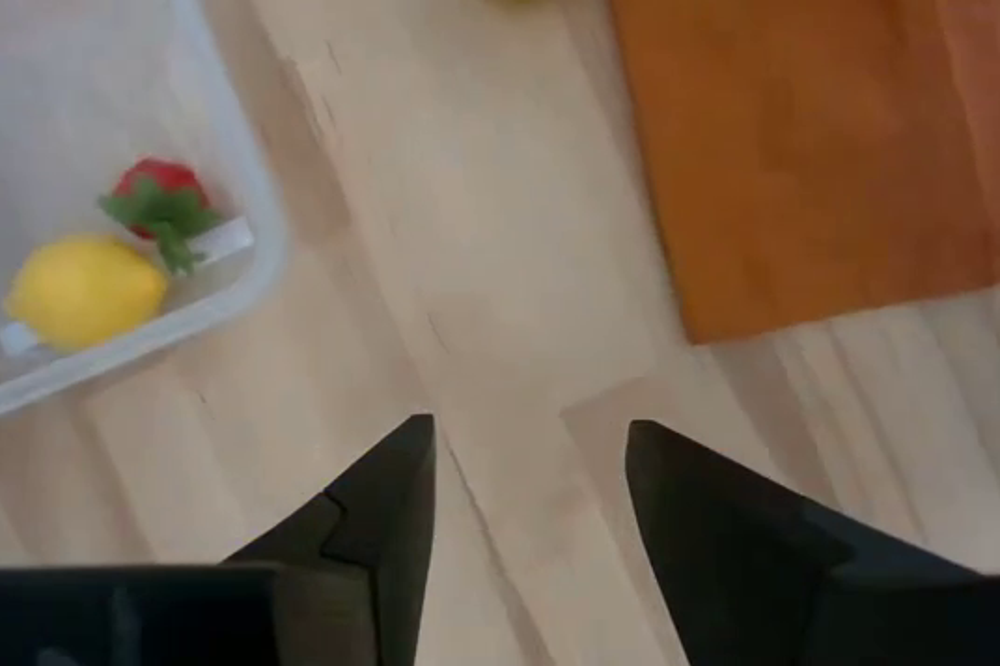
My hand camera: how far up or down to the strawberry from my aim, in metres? up 0.026
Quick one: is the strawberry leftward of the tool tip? yep
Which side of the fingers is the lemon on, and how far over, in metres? left 0.142
